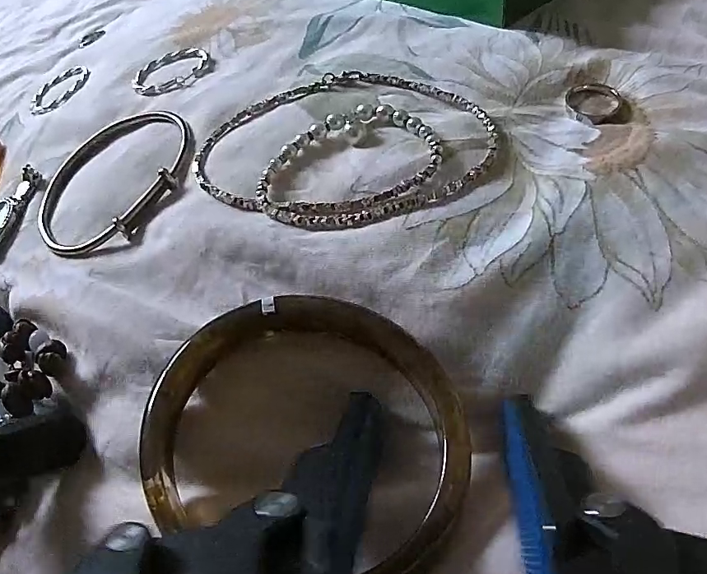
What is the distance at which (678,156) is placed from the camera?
0.417 feet

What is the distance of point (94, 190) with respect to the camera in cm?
17.3

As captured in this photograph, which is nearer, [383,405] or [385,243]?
[383,405]

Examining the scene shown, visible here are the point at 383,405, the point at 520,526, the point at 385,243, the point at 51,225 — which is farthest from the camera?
the point at 51,225

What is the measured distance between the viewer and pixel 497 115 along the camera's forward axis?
0.152m

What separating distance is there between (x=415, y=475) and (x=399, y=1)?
21.6 centimetres

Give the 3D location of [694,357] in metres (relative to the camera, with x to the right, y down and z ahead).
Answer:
(0.074, 0.016, 0.093)

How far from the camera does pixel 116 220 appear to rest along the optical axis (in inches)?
6.10

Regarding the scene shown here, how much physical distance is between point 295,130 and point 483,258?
8.2cm

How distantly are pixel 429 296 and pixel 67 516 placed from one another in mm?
107

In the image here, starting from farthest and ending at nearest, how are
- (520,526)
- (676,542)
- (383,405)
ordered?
(383,405)
(520,526)
(676,542)

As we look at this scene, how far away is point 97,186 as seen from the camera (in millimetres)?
174

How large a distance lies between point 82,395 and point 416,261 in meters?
0.094

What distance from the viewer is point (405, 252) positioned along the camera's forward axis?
12.5cm

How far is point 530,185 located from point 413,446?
3.04 inches

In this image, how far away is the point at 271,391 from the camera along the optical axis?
11.3 centimetres

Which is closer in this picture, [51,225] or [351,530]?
[351,530]

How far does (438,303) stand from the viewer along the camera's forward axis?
0.116 meters

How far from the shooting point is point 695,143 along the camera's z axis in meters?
0.129

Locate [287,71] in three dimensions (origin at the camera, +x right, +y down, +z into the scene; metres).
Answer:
(-0.029, -0.086, 0.192)

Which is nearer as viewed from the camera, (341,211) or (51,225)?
(341,211)

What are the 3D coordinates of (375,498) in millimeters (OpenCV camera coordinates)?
(3, 43, 96)

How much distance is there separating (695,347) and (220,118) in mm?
171
